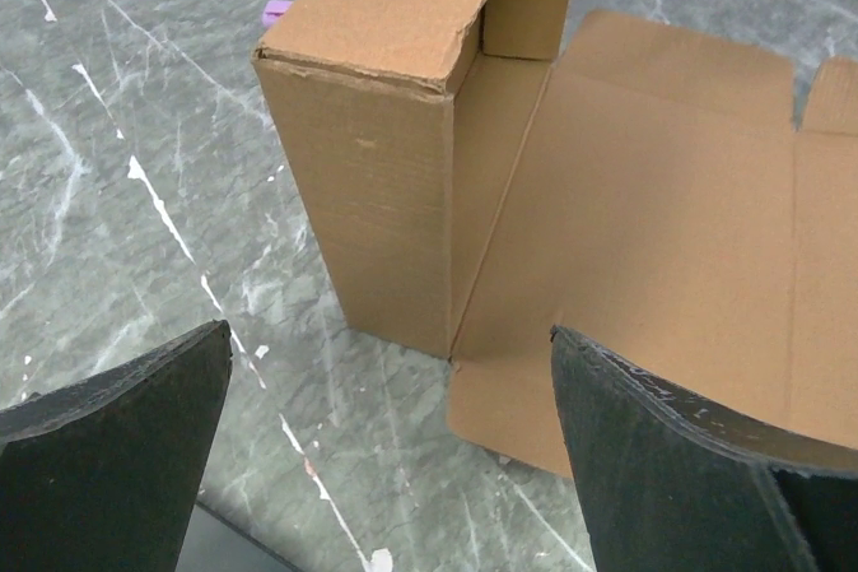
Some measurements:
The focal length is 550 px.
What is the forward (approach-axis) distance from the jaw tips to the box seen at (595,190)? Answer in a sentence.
The fingertips would draw level with the box seen at (595,190) after a forward move of 19.2 cm.
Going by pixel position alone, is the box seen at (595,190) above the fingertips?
Yes.
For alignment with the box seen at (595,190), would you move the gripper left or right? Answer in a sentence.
Relative to my fingers, the box seen at (595,190) is on my right.
